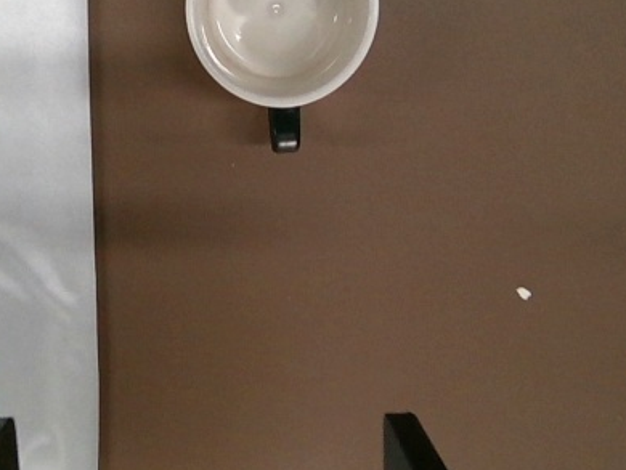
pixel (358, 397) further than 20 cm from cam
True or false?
True.
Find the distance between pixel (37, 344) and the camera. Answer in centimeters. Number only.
44.2
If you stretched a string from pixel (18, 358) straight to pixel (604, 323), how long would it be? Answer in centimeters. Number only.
43.0
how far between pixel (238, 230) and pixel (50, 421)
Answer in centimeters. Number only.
21.4
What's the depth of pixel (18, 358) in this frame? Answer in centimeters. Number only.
44.5
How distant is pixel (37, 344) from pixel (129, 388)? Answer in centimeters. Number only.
7.6
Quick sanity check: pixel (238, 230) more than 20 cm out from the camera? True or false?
True.
